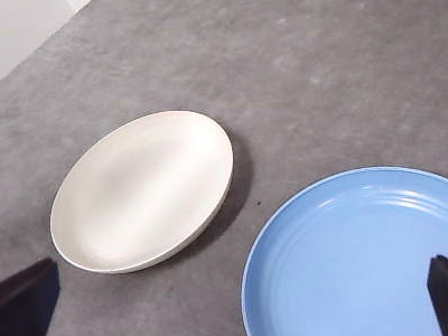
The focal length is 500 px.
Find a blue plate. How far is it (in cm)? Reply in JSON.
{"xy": [380, 288], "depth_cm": 37.8}
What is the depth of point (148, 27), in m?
0.76
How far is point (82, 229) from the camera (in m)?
0.52
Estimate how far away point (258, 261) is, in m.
0.41
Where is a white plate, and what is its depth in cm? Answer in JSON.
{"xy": [142, 189], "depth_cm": 53.8}
